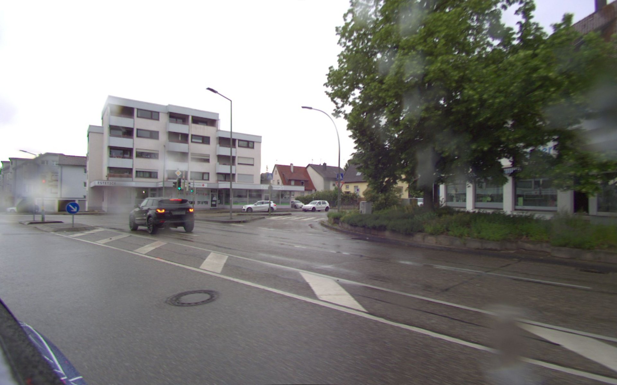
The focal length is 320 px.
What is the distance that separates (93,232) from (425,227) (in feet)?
50.8

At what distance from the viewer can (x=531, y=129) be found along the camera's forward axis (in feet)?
33.0

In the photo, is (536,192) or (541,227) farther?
(536,192)

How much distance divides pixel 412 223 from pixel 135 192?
42673 millimetres

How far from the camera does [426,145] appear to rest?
12482 millimetres

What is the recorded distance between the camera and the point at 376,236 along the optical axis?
13717 mm

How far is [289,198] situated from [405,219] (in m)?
38.9

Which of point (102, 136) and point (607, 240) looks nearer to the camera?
point (607, 240)

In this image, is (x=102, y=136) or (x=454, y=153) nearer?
(x=454, y=153)

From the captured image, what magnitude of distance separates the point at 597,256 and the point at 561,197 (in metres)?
10.7

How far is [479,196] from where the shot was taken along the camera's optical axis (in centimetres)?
2415

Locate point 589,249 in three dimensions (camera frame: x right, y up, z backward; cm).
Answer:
(724, -144, -811)

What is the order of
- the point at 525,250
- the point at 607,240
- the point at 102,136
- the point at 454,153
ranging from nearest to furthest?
the point at 607,240
the point at 525,250
the point at 454,153
the point at 102,136

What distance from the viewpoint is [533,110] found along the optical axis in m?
11.4

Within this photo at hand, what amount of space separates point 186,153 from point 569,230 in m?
48.0

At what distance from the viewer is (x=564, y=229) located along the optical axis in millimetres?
9145

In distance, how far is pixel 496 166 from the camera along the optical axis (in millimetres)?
12082

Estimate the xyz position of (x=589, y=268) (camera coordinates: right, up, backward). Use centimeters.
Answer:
(689, -181, -772)

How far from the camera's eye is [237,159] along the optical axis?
52.0 metres

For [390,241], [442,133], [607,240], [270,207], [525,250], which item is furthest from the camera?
[270,207]

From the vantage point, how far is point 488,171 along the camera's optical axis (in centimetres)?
1112

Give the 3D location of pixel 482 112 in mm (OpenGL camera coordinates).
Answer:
(5938, 2548, -10677)

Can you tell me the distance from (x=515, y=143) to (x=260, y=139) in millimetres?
47345
